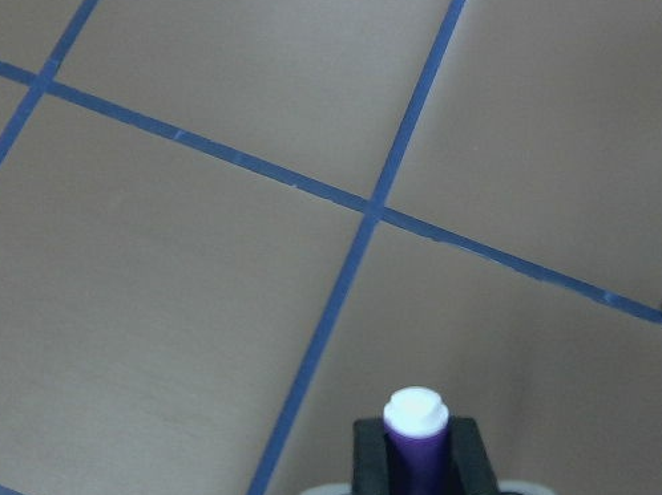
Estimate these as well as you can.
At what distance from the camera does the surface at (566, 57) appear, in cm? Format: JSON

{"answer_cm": 44.0}

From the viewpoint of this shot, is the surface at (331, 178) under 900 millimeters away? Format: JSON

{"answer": true}

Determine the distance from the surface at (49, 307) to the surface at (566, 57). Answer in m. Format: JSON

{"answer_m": 0.388}

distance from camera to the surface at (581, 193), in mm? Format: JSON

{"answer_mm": 413}

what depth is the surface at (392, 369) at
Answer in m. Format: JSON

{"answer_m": 0.379}

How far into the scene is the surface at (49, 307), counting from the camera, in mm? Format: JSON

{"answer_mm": 382}

